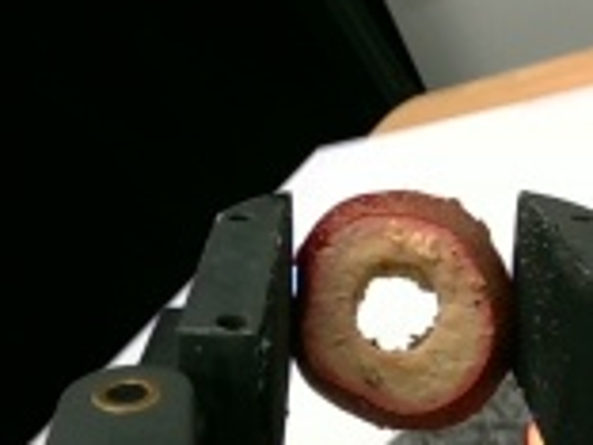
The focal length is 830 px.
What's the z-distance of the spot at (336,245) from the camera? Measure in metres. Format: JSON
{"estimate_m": 0.108}

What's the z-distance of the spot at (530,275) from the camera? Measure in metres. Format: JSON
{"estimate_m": 0.100}

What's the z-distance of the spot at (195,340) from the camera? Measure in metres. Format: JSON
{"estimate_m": 0.076}

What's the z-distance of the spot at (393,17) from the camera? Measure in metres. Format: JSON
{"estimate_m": 1.890}

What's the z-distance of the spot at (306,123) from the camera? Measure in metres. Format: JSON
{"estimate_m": 1.673}

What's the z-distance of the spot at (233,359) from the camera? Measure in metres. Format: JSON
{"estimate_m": 0.075}

